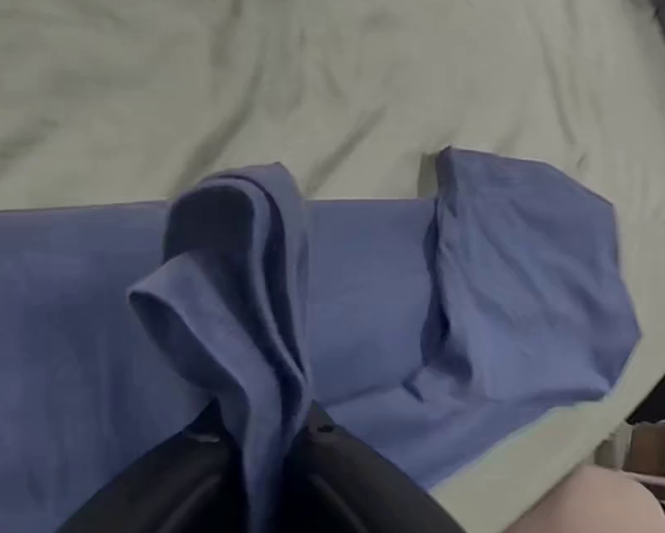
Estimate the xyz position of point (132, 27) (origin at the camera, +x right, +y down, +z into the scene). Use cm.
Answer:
(-8.5, -10.2, 17.3)

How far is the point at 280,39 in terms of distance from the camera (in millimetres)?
219

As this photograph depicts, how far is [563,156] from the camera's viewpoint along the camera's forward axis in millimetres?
384

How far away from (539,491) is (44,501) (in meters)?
0.328

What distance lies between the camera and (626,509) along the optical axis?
1.003 ft

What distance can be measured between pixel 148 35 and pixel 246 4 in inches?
2.32

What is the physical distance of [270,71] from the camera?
0.698ft

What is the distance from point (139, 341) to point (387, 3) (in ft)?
0.829

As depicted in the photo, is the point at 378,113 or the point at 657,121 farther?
the point at 657,121

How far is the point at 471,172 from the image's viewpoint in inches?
10.38

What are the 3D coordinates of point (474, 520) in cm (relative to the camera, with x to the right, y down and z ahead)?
(9.5, 16.4, 27.6)

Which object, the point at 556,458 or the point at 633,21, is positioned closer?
the point at 556,458

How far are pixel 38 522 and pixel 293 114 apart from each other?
20.0cm

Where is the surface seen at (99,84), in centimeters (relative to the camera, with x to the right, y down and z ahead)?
(-9.2, -7.1, 16.3)

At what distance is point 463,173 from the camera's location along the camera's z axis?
26.0cm

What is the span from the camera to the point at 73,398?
13.2cm

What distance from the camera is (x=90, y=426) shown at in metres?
0.133

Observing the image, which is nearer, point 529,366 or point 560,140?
point 529,366

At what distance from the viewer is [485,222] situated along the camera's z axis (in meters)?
0.258

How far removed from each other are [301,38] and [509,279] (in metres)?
0.174

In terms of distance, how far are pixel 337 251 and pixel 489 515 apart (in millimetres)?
217

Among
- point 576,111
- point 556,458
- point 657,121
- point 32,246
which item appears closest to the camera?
point 32,246

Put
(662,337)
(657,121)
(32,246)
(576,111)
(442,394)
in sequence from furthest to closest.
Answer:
(657,121) > (662,337) > (576,111) > (442,394) > (32,246)
